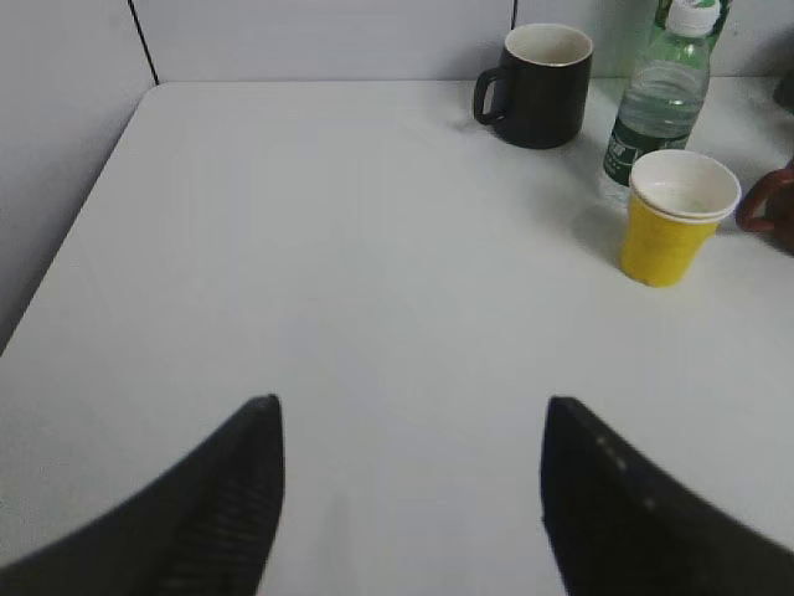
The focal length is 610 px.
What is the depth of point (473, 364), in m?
0.412
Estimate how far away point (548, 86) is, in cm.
54.4
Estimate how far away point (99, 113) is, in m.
0.597
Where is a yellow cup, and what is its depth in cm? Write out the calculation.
Position in the image: (676, 217)
Endpoints: (673, 284), (690, 152)
Size in pixels = sqrt((690 - 673)^2 + (284 - 152)^2) = 133 px
True size ≈ 9.7 cm
Depth = focal length * true size / size in pixels = 610 * 9.7 / 133 = 44.5 cm
